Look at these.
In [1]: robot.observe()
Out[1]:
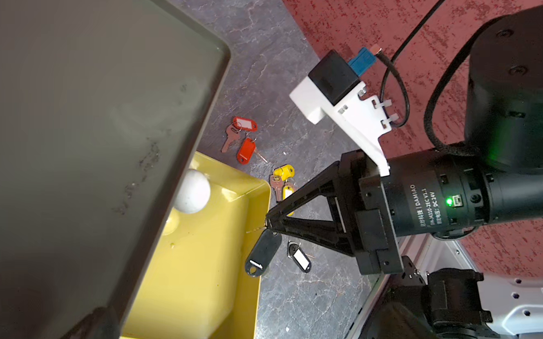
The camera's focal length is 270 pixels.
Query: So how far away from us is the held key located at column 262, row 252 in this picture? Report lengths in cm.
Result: Estimated at 26.5 centimetres.
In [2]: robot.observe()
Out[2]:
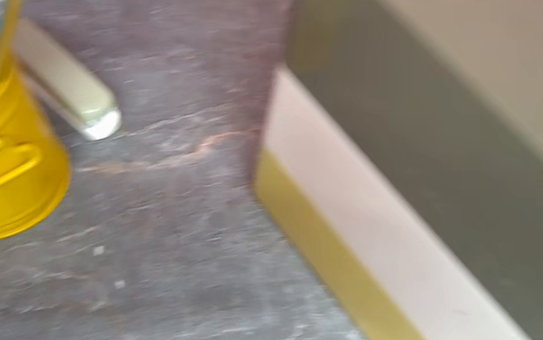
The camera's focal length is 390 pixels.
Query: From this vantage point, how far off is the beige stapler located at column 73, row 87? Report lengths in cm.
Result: I'd estimate 31.2 centimetres.
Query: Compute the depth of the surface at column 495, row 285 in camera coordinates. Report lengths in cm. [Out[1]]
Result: Approximately 39.7 centimetres.
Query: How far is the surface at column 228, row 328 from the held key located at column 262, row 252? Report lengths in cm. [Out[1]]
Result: My estimate is 13.8 centimetres.
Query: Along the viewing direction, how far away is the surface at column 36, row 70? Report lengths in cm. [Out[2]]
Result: About 31.7 centimetres from the camera.
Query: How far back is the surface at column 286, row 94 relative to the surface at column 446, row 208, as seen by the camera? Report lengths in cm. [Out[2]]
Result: The surface at column 286, row 94 is farther by 5.9 centimetres.
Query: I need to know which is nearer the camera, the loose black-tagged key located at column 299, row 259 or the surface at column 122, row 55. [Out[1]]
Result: The surface at column 122, row 55, I think.
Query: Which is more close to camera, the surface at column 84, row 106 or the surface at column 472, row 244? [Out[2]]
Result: the surface at column 472, row 244
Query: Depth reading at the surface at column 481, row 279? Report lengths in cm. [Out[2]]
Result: Somewhere near 16.3 centimetres.
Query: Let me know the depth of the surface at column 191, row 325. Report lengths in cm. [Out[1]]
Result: Roughly 31.7 centimetres.
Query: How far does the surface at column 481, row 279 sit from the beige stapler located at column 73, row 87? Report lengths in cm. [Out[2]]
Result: It's about 30.1 centimetres.
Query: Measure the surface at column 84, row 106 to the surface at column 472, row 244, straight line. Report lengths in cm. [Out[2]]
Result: 28.1 centimetres or so.
